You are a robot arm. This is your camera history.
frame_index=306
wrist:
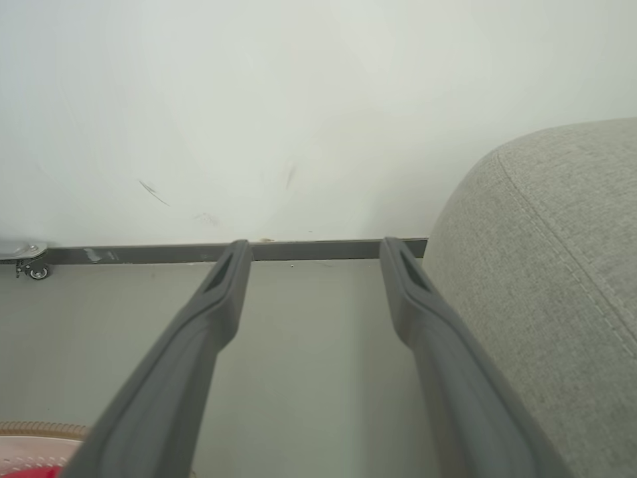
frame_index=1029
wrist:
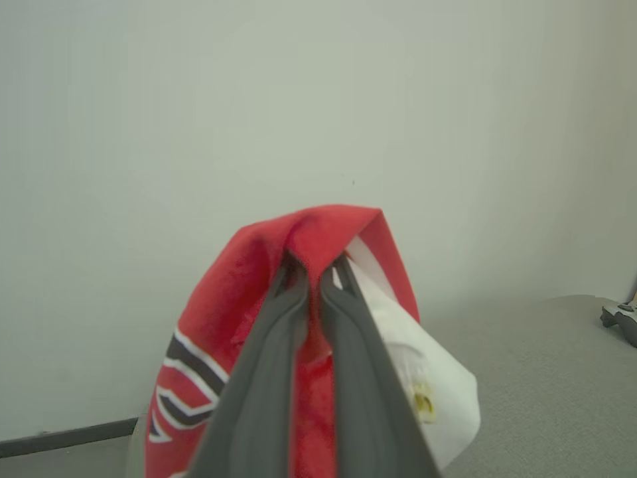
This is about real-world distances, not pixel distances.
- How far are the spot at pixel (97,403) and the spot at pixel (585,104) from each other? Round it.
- 55 inches.
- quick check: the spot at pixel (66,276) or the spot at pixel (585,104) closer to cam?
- The spot at pixel (66,276).
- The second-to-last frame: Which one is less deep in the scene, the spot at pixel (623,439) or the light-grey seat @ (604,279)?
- The spot at pixel (623,439).
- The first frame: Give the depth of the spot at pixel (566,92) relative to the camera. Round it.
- 19 inches.
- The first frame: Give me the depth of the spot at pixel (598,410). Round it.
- 5 inches.
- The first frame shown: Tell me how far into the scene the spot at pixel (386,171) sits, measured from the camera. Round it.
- 23 inches.
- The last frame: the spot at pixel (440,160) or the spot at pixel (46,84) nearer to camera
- The spot at pixel (46,84).
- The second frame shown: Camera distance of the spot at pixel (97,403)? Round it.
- 28 inches.
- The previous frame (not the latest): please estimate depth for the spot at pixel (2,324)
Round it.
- 24 inches.
